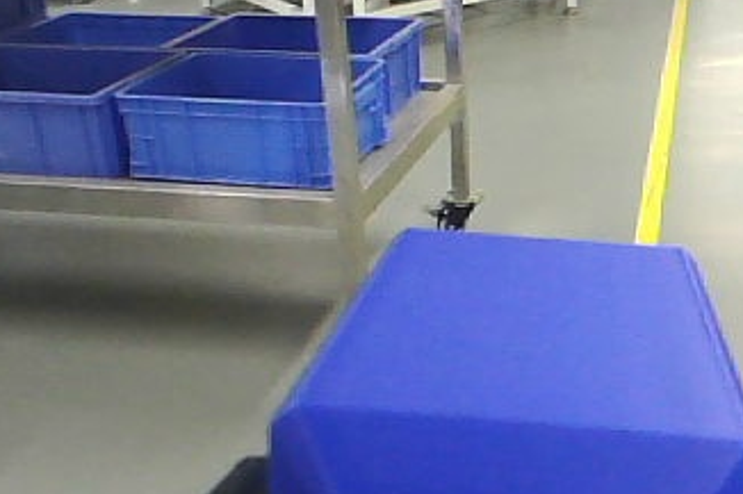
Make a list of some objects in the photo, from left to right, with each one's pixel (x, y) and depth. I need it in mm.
1. blue plastic bin: [258, 119]; 1981 mm
2. blue plastic bin: [397, 44]; 2347 mm

